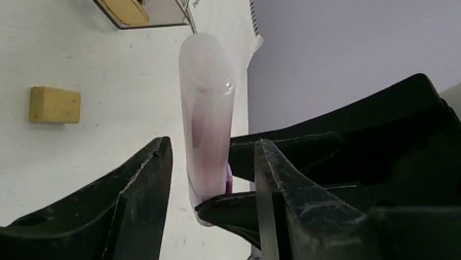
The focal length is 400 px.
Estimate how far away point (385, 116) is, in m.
0.197
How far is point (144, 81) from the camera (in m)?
0.374
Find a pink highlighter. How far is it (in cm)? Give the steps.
Location: (205, 112)
Opposite edges: (183, 121), (231, 119)
Apparent size = √((231 − 183)² + (121 − 119)²) = 48 px
Physical size ≈ 1.8 cm
Depth = focal length × physical size ÷ apparent size = 400 × 1.8 ÷ 48 = 15.0 cm
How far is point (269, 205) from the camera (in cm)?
9.6
